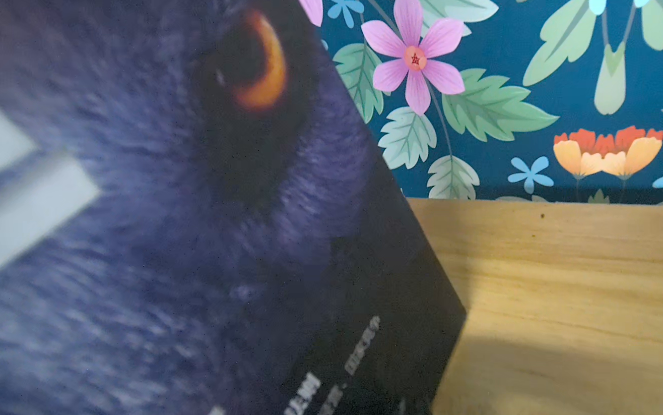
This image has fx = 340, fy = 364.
The vector from the surface at column 268, row 376 to the surface at column 662, row 352 has a length of 4 inches.
In the depth comparison of the surface at column 469, row 167 and the surface at column 268, row 376, the closer one is the surface at column 268, row 376.
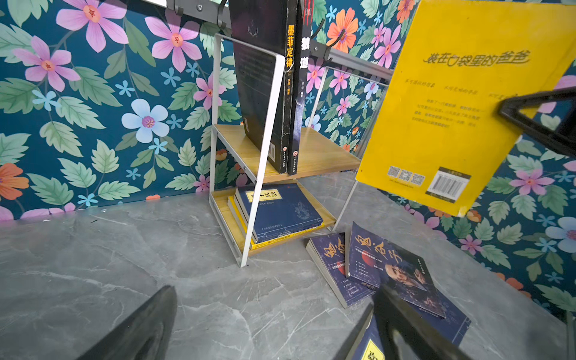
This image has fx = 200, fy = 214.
The vector from the surface at column 321, row 173 to the surface at column 169, row 316 has a length of 13 inches.
In the depth comparison of the surface at column 503, row 300 and the surface at column 469, row 345, the closer one is the surface at column 469, row 345.
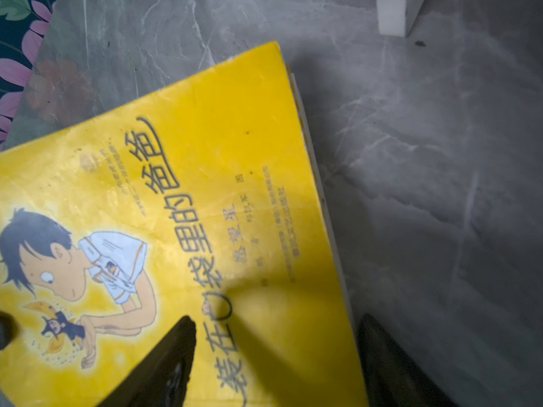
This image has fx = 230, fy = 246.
The vector from the surface at column 211, row 95 to the surface at column 77, row 194 has a length of 3 inches.
In the depth comparison of the surface at column 330, row 69 and the surface at column 429, row 116, the closer one is the surface at column 429, row 116.
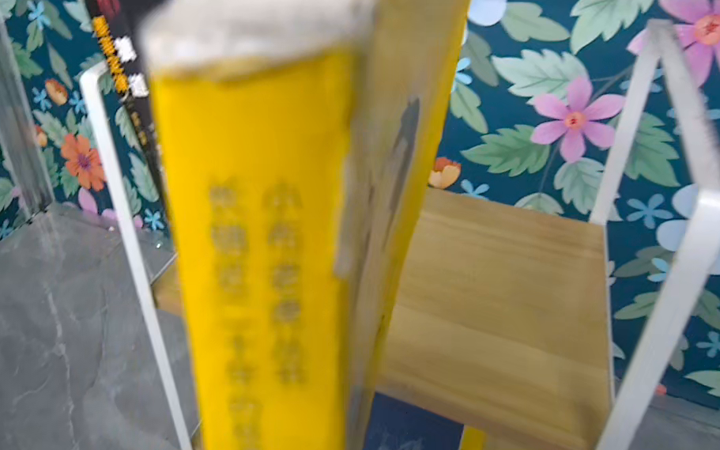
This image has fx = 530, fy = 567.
The vector from the surface at column 532, row 62 to the surface at column 458, row 151 has a length of 4 inches.
In the depth comparison of the surface at column 25, row 57 and the surface at column 32, row 382, the closer one is the surface at column 32, row 382.
